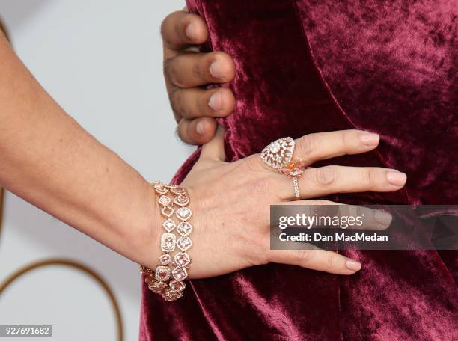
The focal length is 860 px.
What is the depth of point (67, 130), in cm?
55.7
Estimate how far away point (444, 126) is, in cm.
56.2
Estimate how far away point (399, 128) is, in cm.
57.0
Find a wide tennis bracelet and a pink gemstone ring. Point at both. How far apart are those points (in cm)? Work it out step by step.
Wide tennis bracelet: pixel (171, 243), depth: about 59.9 cm
Pink gemstone ring: pixel (294, 174), depth: about 59.6 cm
Offset in the image plane: about 9.8 cm
Depth offset = 59.9 - 59.6 = 0.3 cm
Straight-line distance = sqrt(offset in the image plane^2 + depth offset^2) = sqrt(9.8^2 + 0.3^2) = 9.8 cm
